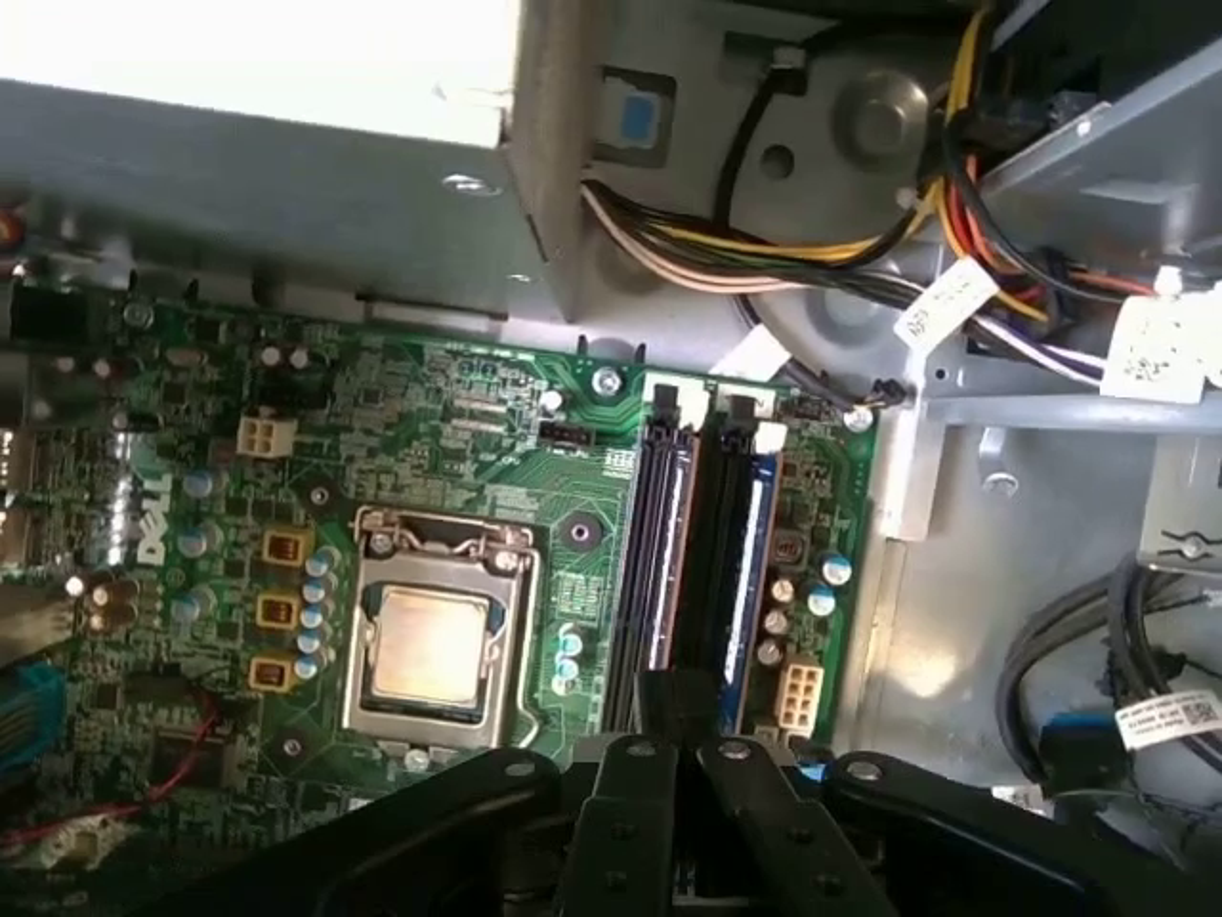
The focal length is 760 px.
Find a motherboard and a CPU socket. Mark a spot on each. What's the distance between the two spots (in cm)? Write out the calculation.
Motherboard: pixel (354, 558), depth ~ 21.4 cm
CPU socket: pixel (447, 591), depth ~ 21.3 cm
Gap in the image plane ~ 2.8 cm
Depth gap = 21.4 - 21.3 = 0.1 cm
Straight-line distance = sqrt(gap in the image plane**2 + depth gap**2) = sqrt(2.8**2 + 0.1**2) = 2.8 cm
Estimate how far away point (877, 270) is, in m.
0.216
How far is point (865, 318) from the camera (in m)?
0.225
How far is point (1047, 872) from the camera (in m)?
0.083
